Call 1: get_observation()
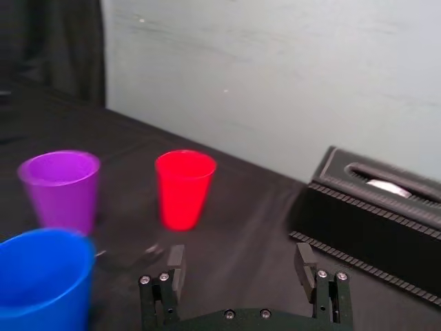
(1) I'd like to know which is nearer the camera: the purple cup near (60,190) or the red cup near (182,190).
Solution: purple cup
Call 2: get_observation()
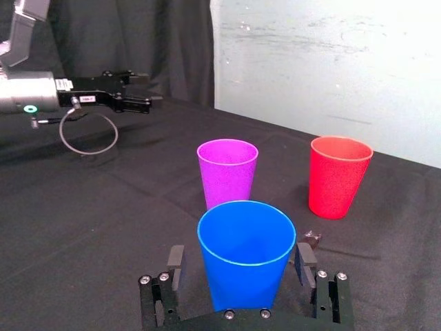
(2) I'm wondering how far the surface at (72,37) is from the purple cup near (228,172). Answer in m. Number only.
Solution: 0.736
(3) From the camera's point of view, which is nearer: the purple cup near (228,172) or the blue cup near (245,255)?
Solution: blue cup
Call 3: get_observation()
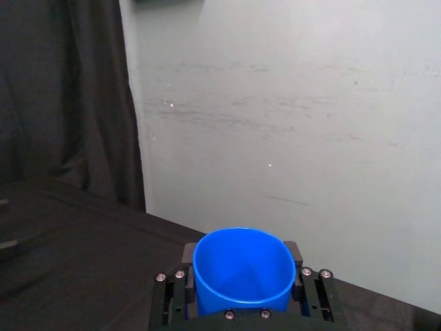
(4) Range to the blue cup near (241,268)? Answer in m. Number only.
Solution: 0.186
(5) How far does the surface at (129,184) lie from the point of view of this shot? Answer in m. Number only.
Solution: 0.902
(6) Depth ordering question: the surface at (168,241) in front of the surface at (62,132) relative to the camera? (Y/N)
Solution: Y
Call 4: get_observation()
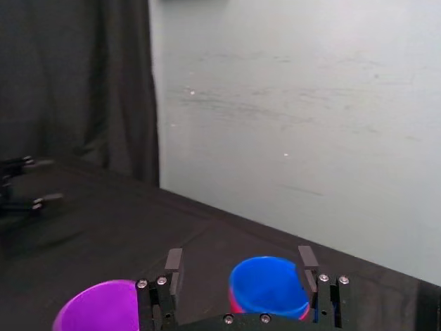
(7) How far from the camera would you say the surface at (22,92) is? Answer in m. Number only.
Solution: 0.705
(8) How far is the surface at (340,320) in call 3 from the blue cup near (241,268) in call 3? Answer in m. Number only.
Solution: 0.071
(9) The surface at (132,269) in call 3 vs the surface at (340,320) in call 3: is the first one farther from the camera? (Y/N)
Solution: Y
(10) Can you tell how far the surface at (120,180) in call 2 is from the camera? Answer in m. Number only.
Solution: 0.387
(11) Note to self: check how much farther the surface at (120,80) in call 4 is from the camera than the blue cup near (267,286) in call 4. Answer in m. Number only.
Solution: 0.605
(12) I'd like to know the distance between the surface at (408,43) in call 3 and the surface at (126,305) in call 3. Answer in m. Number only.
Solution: 0.623
